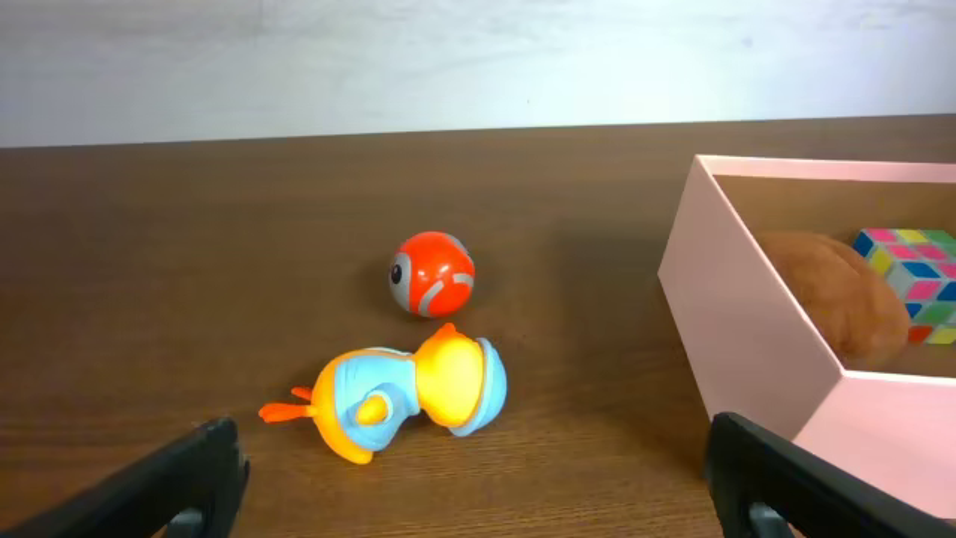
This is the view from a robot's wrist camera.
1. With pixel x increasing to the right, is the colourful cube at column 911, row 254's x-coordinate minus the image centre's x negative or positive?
positive
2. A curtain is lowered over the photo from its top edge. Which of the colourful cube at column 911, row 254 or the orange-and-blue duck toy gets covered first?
the colourful cube
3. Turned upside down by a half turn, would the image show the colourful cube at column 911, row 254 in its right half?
no
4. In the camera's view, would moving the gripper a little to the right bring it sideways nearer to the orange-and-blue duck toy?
no
